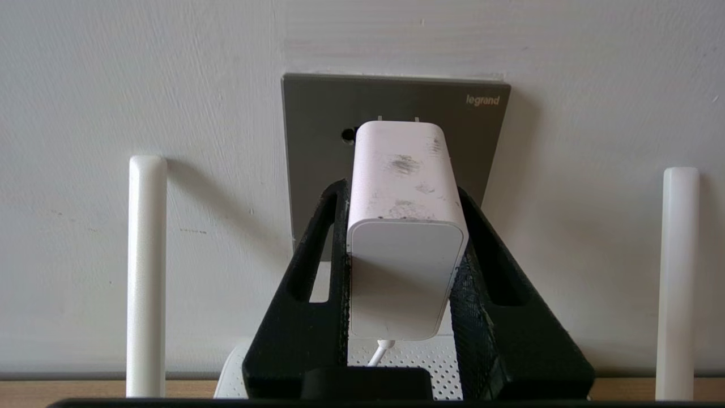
<question>On the screen, to get to the white adapter, which vertical direction does the dark grey square wall socket need to take?</question>
<answer>down</answer>
<question>From this view, does the white adapter appear wider than 2 cm?</question>
<answer>yes</answer>
<question>When the dark grey square wall socket is moved over to the white adapter, does it end up farther from the camera or closer to it?</question>
<answer>closer</answer>
